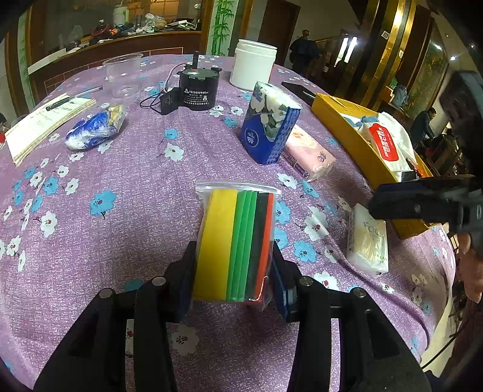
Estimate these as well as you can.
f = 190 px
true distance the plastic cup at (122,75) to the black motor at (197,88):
15.2 cm
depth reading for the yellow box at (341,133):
25.7 cm
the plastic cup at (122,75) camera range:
22.6 cm
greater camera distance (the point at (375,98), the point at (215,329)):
the point at (375,98)
